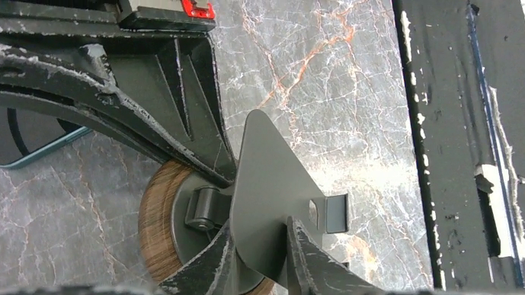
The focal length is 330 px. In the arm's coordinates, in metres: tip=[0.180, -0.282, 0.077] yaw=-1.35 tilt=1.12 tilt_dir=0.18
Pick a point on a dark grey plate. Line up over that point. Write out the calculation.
Dark grey plate: pixel (272, 190)
Going straight down, the gripper lands at: (260, 237)
Error right in the image ≈ 0.001 m
Error up in the image ≈ 0.012 m
Image right, in the arm's axes = (cos(yaw), sin(yaw)) = (cos(-1.35), sin(-1.35)) = (0.219, -0.976)
Image up, in the arm's axes = (-sin(yaw), cos(yaw)) = (0.976, 0.219)
Move = error right × image right + error up × image up = 0.001 × (0.219, -0.976) + 0.012 × (0.976, 0.219) = (0.012, 0.002) m
Goal = tip + move = (0.180, -0.282) + (0.012, 0.002) = (0.192, -0.280) m
Length of the move = √(0.012² + 0.002²) = 0.012 m
Lined up to begin with (within 0.02 m)? 0.012 < 0.02, so yes
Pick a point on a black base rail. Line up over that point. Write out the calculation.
Black base rail: pixel (462, 152)
Going straight down, the gripper lands at: (260, 237)
Error right in the image ≈ 0.155 m
Error up in the image ≈ 0.064 m
Image right, in the arm's axes = (cos(yaw), sin(yaw)) = (cos(-1.35), sin(-1.35)) = (0.219, -0.976)
Image up, in the arm's axes = (-sin(yaw), cos(yaw)) = (0.976, 0.219)
Move = error right × image right + error up × image up = 0.155 × (0.219, -0.976) + 0.064 × (0.976, 0.219) = (0.096, -0.137) m
Goal = tip + move = (0.180, -0.282) + (0.096, -0.137) = (0.276, -0.419) m
Length of the move = √(0.096² + (-0.137)²) = 0.167 m
Lined up to begin with (within 0.02 m)? 0.167 ≥ 0.02, so no
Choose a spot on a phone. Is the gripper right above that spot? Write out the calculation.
Phone: pixel (20, 137)
Going straight down, the gripper lands at: (260, 237)
Error right in the image ≈ -0.154 m
Error up in the image ≈ 0.060 m
Image right, in the arm's axes = (cos(yaw), sin(yaw)) = (cos(-1.35), sin(-1.35)) = (0.219, -0.976)
Image up, in the arm's axes = (-sin(yaw), cos(yaw)) = (0.976, 0.219)
Move = error right × image right + error up × image up = -0.154 × (0.219, -0.976) + 0.060 × (0.976, 0.219) = (0.025, 0.163) m
Goal = tip + move = (0.180, -0.282) + (0.025, 0.163) = (0.205, -0.119) m
Length of the move = √(0.025² + 0.163²) = 0.165 m
Lined up (within 0.02 m)? 0.165 ≥ 0.02, so no
